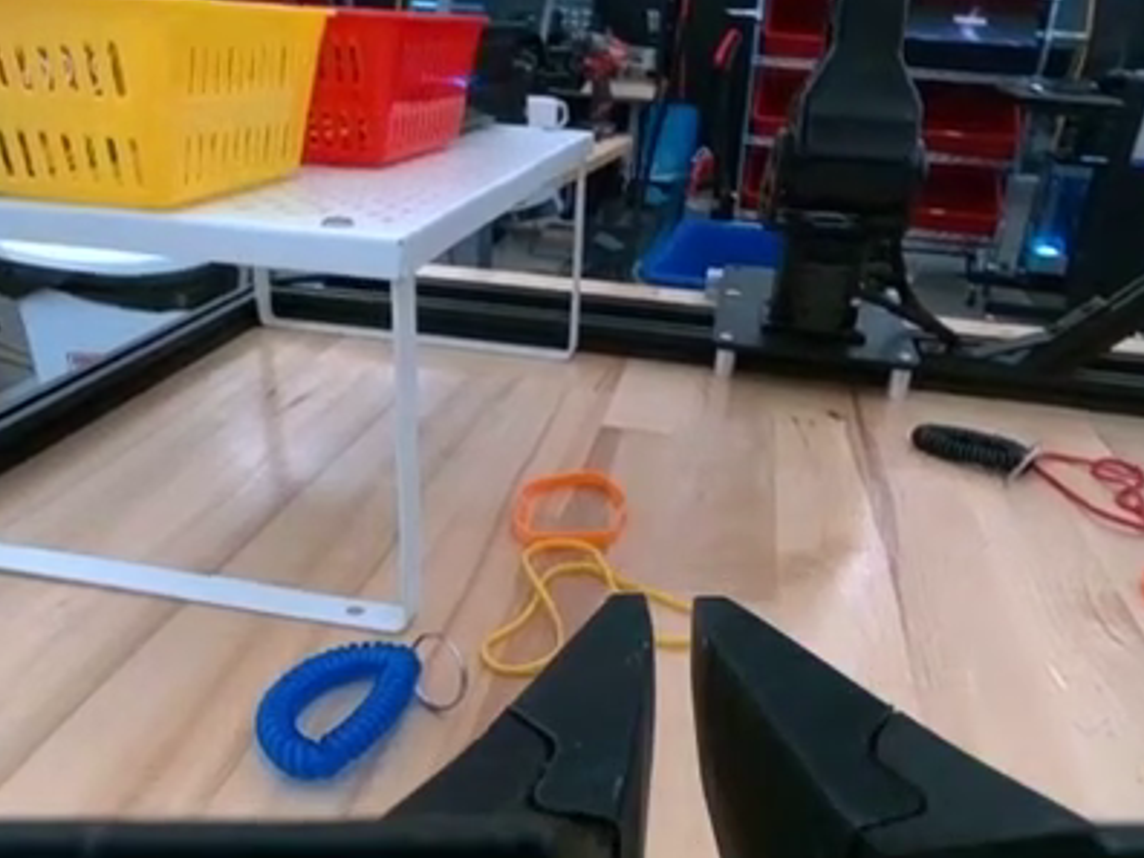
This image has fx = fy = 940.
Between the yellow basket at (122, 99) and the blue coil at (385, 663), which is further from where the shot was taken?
blue coil

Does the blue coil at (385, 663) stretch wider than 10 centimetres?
Nope.

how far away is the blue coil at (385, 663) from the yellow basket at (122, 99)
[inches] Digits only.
7.0

